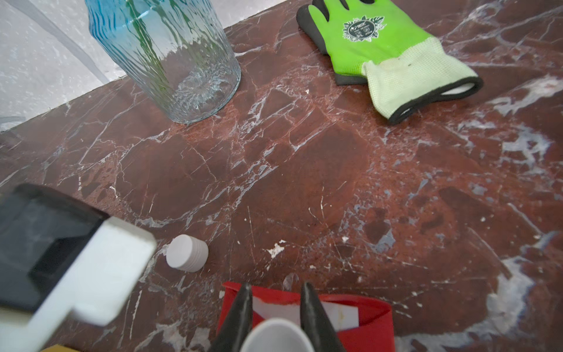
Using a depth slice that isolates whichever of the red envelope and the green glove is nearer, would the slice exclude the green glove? yes
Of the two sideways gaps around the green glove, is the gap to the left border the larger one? yes
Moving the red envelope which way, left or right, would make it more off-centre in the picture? right
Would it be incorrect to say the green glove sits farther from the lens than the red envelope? no
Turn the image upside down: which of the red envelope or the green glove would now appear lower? the green glove
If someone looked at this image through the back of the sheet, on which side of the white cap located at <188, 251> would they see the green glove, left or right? left
